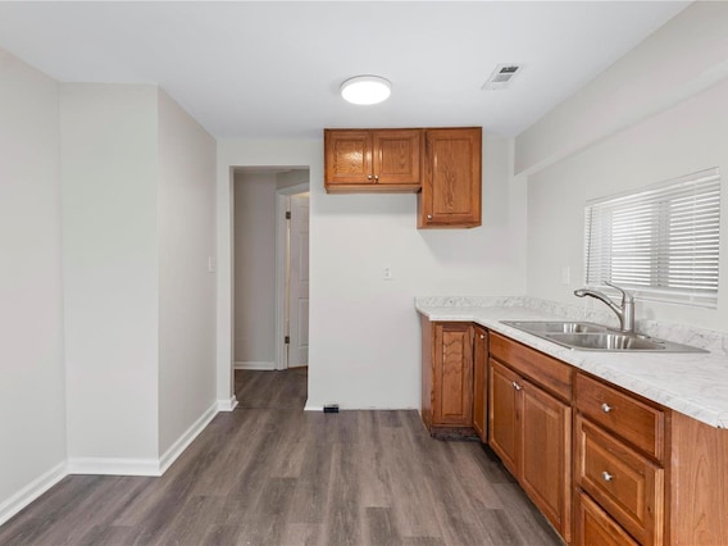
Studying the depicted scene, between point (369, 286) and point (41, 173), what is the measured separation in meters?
2.37

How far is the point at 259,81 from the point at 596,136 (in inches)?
79.7

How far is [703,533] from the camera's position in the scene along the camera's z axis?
1117 mm

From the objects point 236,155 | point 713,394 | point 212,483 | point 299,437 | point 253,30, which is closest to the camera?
point 713,394

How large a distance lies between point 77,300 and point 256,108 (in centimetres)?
168

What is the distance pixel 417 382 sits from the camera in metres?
3.43

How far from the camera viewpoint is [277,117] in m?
2.81

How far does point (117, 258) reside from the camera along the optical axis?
2275 mm

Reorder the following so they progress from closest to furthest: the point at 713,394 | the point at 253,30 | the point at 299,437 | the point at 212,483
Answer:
the point at 713,394 → the point at 253,30 → the point at 212,483 → the point at 299,437

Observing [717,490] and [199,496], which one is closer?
[717,490]

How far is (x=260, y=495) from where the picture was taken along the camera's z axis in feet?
6.90

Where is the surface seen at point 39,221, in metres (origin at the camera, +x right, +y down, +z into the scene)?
(-1.81, -0.29, 2.08)

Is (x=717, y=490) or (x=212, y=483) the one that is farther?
(x=212, y=483)

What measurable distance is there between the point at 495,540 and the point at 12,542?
221cm

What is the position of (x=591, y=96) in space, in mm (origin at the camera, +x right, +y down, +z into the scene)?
(1325, -1030, 2310)

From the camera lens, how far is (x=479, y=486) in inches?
88.0

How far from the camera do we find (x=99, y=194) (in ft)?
7.41

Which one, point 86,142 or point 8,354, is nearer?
point 8,354

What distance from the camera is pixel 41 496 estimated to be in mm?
2045

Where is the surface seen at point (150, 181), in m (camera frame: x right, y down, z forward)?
(-1.29, -0.55, 2.29)

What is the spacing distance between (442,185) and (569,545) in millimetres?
2337

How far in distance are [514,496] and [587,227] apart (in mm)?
1725

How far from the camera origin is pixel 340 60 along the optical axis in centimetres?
204
